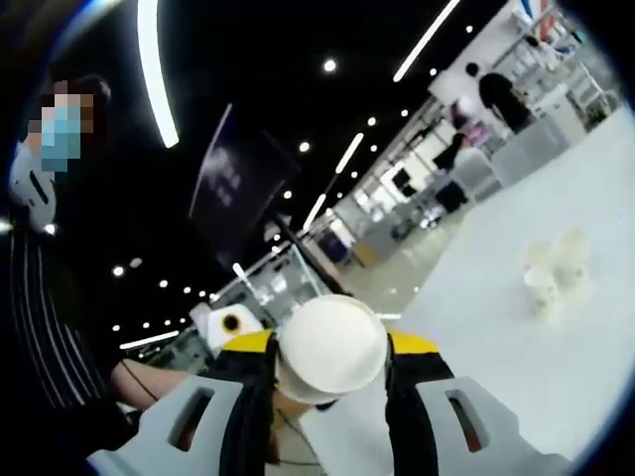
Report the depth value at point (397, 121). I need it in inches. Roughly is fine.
The z-distance from the camera to point (397, 121) is 174 inches.

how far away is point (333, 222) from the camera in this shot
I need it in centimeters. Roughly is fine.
Point (333, 222) is at a depth of 630 centimeters.

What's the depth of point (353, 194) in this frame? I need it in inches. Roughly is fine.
Point (353, 194) is at a depth of 239 inches.

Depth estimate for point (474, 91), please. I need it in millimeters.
Along the camera's viewing axis, point (474, 91) is 2796 millimeters out.

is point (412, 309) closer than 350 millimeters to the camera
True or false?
False.

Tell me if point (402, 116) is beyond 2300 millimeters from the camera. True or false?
True.

